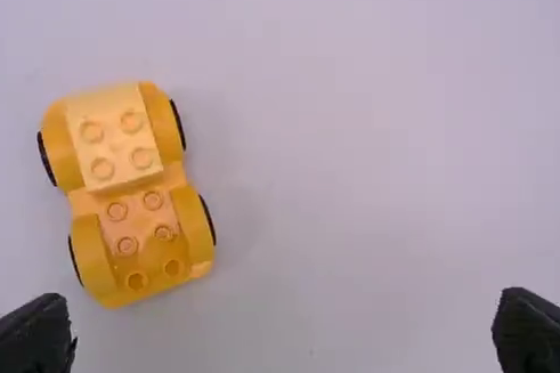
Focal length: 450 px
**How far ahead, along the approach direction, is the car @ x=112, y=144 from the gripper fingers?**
Counting only the direction the gripper points, the car @ x=112, y=144 is ahead of the jaw tips by 9.6 cm.

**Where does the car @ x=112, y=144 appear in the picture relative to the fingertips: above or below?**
The car @ x=112, y=144 appears above the fingertips in the picture.

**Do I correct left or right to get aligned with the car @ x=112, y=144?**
The lateral correction needed for the car @ x=112, y=144 is to the left.

